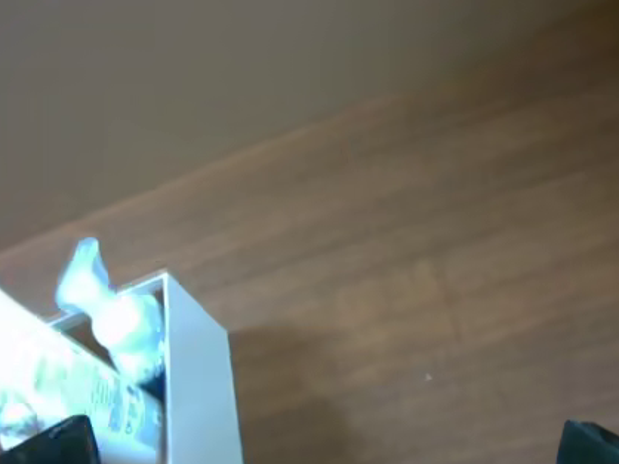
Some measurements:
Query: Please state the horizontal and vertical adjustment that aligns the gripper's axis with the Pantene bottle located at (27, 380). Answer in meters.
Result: The gripper should go 0.166 m to the left and 0.088 m down.
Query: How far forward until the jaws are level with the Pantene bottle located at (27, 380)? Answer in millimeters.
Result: That'd be 130 mm.
